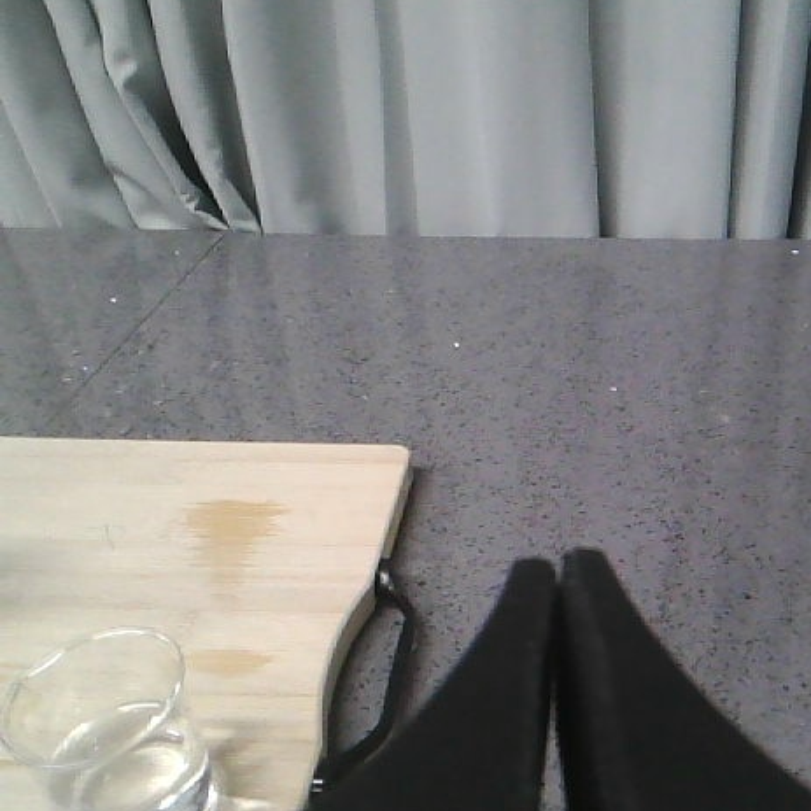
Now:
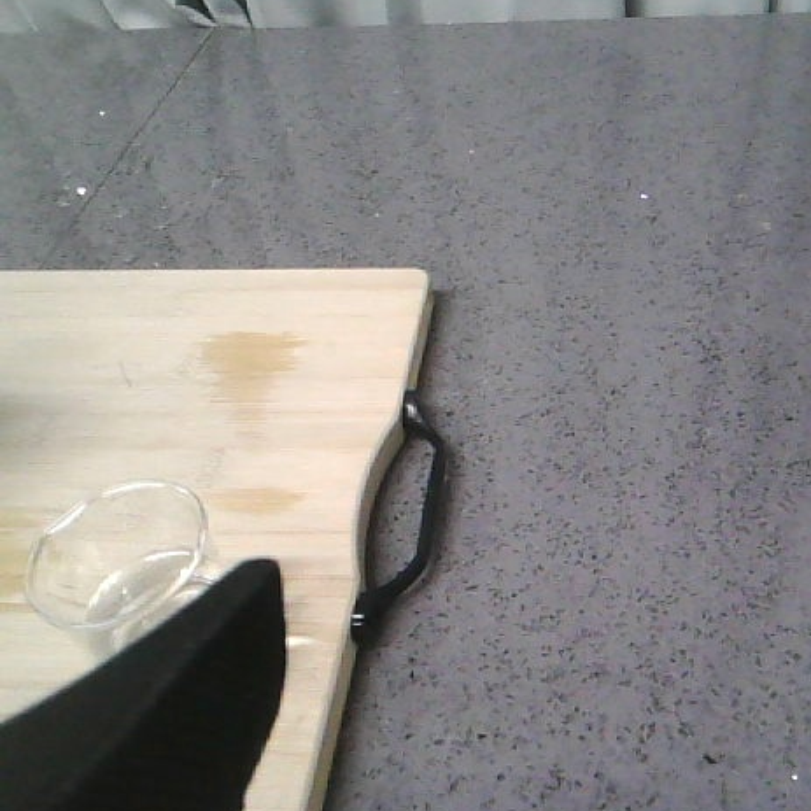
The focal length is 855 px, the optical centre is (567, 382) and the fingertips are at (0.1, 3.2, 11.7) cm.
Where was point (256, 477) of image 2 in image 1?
[228, 638]
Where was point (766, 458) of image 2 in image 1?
[726, 634]
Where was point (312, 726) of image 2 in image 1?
out of view
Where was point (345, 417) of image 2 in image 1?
[320, 583]
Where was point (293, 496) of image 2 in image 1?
[262, 658]
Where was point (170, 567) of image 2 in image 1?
[139, 718]
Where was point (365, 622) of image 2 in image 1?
[324, 788]
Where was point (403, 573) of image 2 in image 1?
[365, 741]
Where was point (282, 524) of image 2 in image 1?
[250, 685]
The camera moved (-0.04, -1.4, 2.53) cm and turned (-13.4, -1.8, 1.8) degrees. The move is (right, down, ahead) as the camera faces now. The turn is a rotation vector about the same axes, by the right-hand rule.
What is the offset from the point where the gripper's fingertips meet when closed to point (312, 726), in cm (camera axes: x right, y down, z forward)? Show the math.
Same point in image 1: out of view, so can't triangulate
Depth ≈ 26.1 cm
Right of the camera = (x - centre x) · depth / focal length = (312 - 567) · 26.1 / 855 = -7.8 cm
Down from the camera = (y - centre y) · depth / focal length = (726 - 382) · 26.1 / 855 = 10.5 cm
From the fingertips = (right, down, depth) - fingertips = (-7.8, 10.5, 26.1) - (0.1, 3.2, 11.7) = (-7.9, 7.3, 14.4) cm
Between the fingers? no
